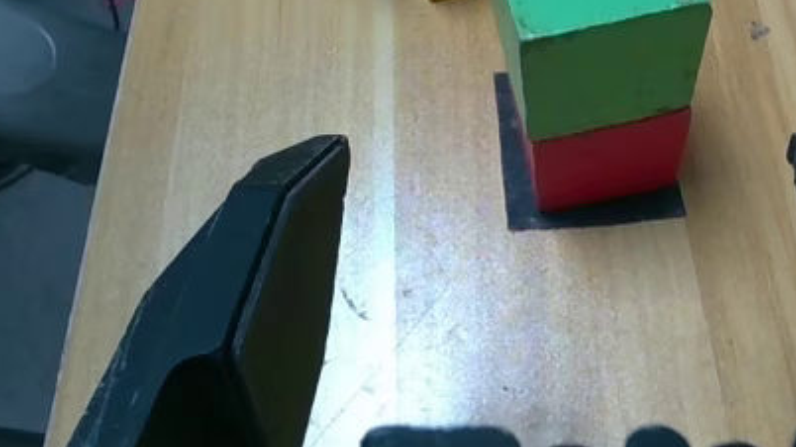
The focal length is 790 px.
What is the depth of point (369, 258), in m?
0.214
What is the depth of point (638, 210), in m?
0.215
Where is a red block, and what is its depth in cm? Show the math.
Location: (589, 167)
Edge pixels: (533, 176), (684, 146)
Span in pixels = sqrt((684 - 533)^2 + (176 - 146)^2) = 154 px
Actual span: about 4.0 cm
Distance = focal length * actual span / span in pixels = 790 * 4.0 / 154 = 20.5 cm
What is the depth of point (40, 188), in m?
1.137
